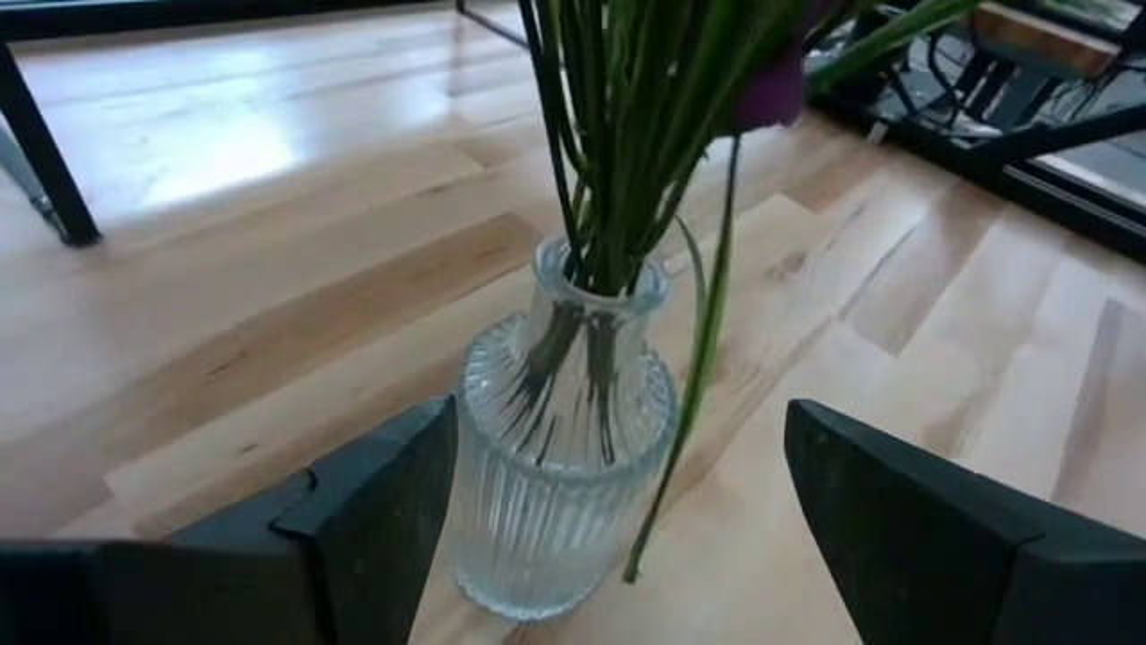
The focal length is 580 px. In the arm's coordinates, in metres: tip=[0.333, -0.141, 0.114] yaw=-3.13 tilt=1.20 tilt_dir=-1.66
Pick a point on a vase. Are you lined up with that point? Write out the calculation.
Vase: at (566, 395)
Where the gripper would land if lowered vertically: (519, 643)
Gap right in the image ~ -0.009 m, ignoring height (the point only appears right of the landing spot because of the viewpoint)
Gap up in the image ~ 0.021 m
Image right, in the arm's axes = (cos(yaw), sin(yaw)) = (cos(-3.13), sin(-3.13)) = (-1.000, -0.012)
Image up, in the arm's axes = (-sin(yaw), cos(yaw)) = (0.012, -1.000)
Move = gap right * image right + gap up * image up = -0.009 * (-1.000, -0.012) + 0.021 * (0.012, -1.000) = (0.009, -0.021) m
New position = tip + move = (0.333, -0.141) + (0.009, -0.021) = (0.342, -0.162) m
Length of the move = sqrt(0.009**2 + (-0.021)**2) = 0.023 m
Lined up (within 0.02 m)? 0.023 >= 0.02, so no
